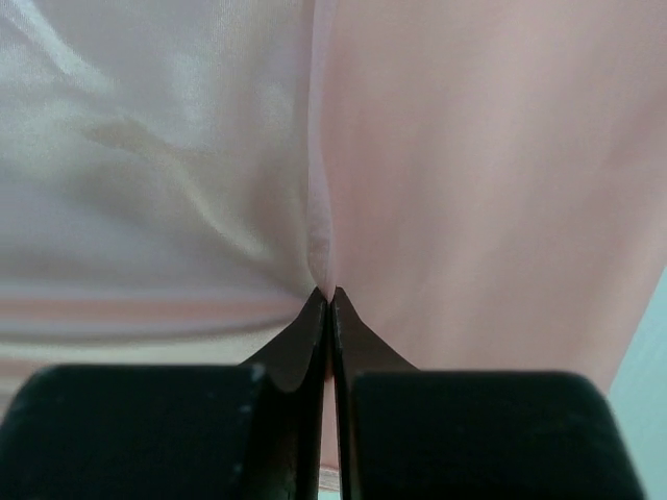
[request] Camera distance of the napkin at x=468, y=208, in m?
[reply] approximately 0.146 meters
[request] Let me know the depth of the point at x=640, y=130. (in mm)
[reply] approximately 139 millimeters
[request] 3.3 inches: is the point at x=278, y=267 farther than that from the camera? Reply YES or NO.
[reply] YES
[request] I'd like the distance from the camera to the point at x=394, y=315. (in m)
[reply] approximately 0.157 meters
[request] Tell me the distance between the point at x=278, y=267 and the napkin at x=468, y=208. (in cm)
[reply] approximately 7.2 centimeters
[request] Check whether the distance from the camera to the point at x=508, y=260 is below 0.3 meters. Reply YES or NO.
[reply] YES
